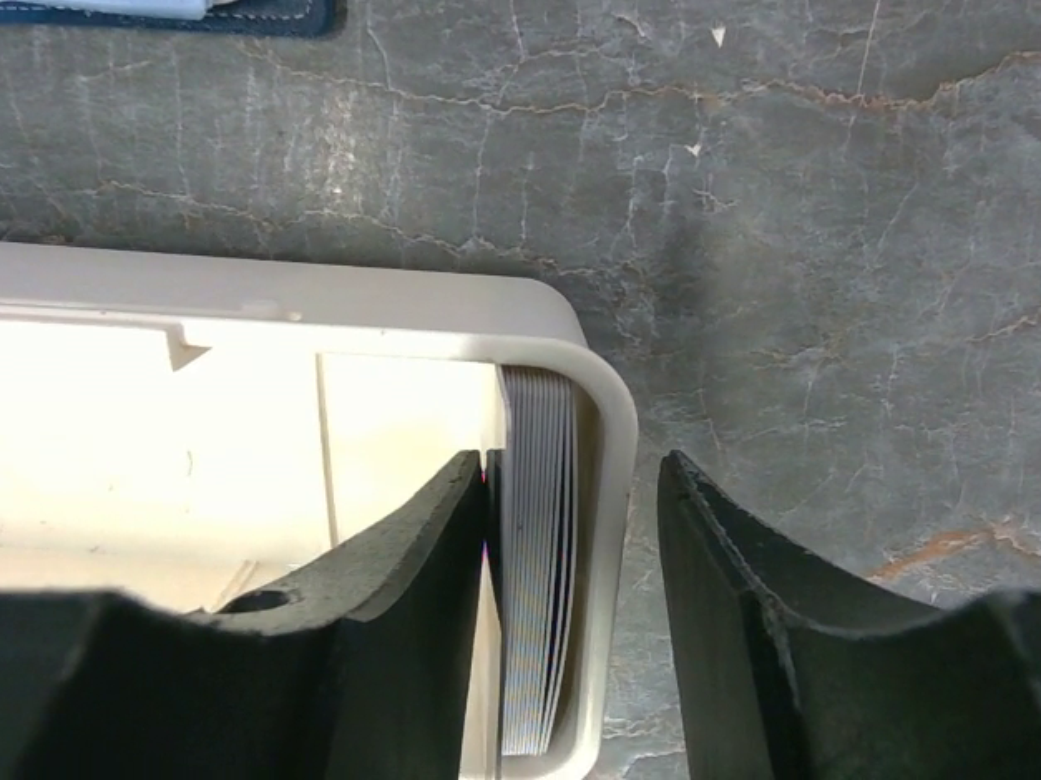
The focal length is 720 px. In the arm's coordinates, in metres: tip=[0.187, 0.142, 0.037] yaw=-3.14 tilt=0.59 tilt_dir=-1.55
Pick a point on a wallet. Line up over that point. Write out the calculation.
Wallet: at (303, 17)
Where the gripper would land: (573, 464)
Error right in the image ≈ -0.057 m
Error up in the image ≈ 0.089 m
Image right, in the arm's axes = (cos(yaw), sin(yaw)) = (cos(-3.14), sin(-3.14)) = (-1.000, -0.002)
Image up, in the arm's axes = (-sin(yaw), cos(yaw)) = (0.002, -1.000)
Move = error right × image right + error up × image up = -0.057 × (-1.000, -0.002) + 0.089 × (0.002, -1.000) = (0.057, -0.089) m
New position = tip + move = (0.187, 0.142) + (0.057, -0.089) = (0.244, 0.053) m
Distance to move = √(0.057² + (-0.089)²) = 0.106 m
Lined up already (within 0.02 m)? 0.106 ≥ 0.02, so no
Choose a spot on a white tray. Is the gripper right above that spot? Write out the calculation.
White tray: at (166, 415)
Where the gripper would land: (573, 464)
Error right in the image ≈ -0.102 m
Error up in the image ≈ 0.000 m
Image right, in the arm's axes = (cos(yaw), sin(yaw)) = (cos(-3.14), sin(-3.14)) = (-1.000, -0.002)
Image up, in the arm's axes = (-sin(yaw), cos(yaw)) = (0.002, -1.000)
Move = error right × image right + error up × image up = -0.102 × (-1.000, -0.002) + 0.000 × (0.002, -1.000) = (0.102, 0.000) m
New position = tip + move = (0.187, 0.142) + (0.102, 0.000) = (0.289, 0.142) m
Distance to move = √(0.102² + 0.000²) = 0.102 m
Lined up (within 0.02 m)? 0.102 ≥ 0.02, so no
